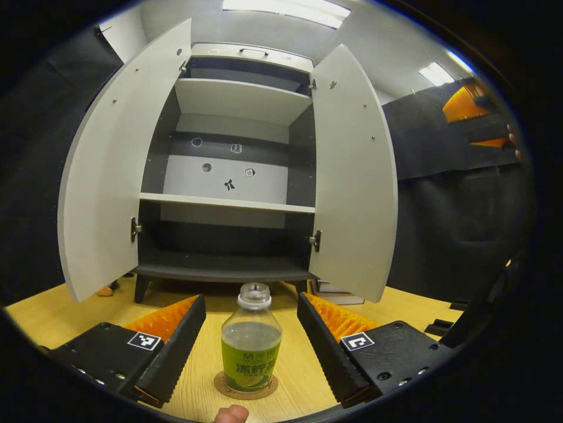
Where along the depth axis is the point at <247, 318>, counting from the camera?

Around 0.133 meters

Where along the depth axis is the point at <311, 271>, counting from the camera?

Around 0.475 meters

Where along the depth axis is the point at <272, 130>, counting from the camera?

Around 0.723 meters

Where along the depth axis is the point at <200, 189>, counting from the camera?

Around 0.619 meters

